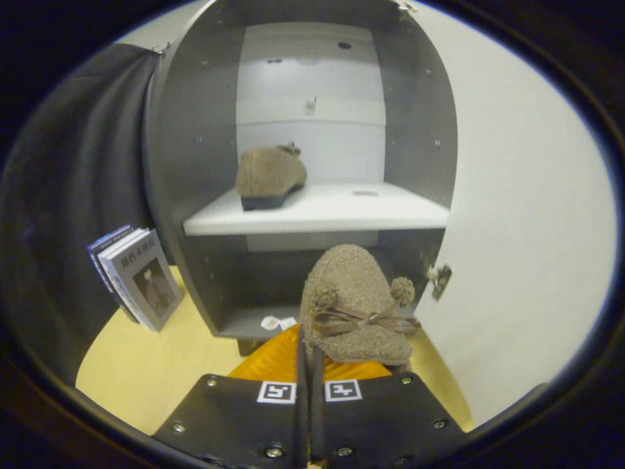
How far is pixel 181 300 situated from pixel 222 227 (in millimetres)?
460

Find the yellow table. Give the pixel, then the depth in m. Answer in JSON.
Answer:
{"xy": [163, 367], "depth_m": 0.279}

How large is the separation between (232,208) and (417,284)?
33.0 cm

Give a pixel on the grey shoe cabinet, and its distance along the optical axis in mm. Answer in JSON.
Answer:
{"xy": [181, 163], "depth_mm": 204}

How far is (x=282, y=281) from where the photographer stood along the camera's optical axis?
0.426 metres

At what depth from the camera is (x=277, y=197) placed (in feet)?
0.763

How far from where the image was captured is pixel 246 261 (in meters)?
0.493

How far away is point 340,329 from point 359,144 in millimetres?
450

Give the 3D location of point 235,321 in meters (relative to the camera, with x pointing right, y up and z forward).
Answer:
(-0.128, -0.164, 0.311)

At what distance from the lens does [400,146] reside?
37.2 centimetres

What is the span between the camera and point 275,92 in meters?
0.368

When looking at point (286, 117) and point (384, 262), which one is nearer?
point (286, 117)

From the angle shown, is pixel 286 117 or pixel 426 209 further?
pixel 286 117

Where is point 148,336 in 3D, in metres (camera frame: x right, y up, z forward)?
(-0.413, -0.286, 0.352)

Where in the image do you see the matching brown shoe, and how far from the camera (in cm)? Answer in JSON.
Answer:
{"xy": [268, 176], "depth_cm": 22.0}

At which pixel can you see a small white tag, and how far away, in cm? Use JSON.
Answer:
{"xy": [271, 322], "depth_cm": 31.4}

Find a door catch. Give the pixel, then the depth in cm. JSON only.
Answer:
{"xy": [441, 280], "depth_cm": 25.8}

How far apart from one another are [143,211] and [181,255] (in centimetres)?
69.0

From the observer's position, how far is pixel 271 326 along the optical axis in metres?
0.306

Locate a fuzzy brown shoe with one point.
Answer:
(354, 297)

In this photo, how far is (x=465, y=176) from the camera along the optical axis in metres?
0.203

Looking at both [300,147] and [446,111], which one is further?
[300,147]

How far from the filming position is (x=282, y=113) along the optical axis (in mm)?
393
